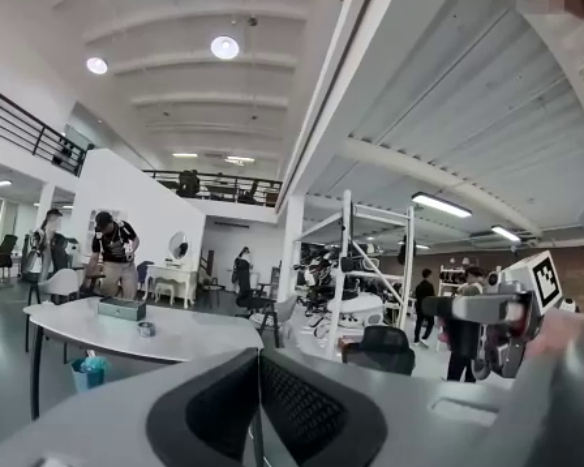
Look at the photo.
Input: point (406, 129) vs point (236, 329), which is further away
Answer in a sentence.
Output: The more distant is point (406, 129).
Input: Point (205, 294) or point (262, 168), farther from camera? Answer in a sentence.
Output: Point (262, 168) is the more distant one.
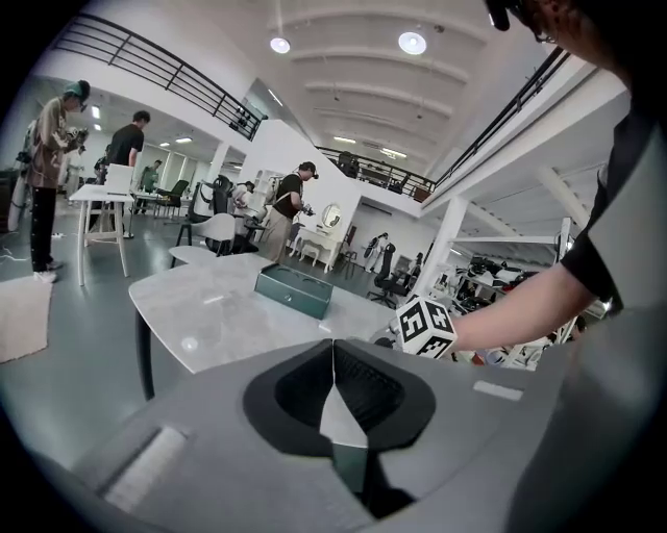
Input: point (472, 187) vs point (331, 194), which is further away
Answer in a sentence.
Output: The more distant is point (331, 194).
Input: Point (191, 217) or point (290, 337), farther from camera? Answer in a sentence.
Output: Point (191, 217) is the more distant one.
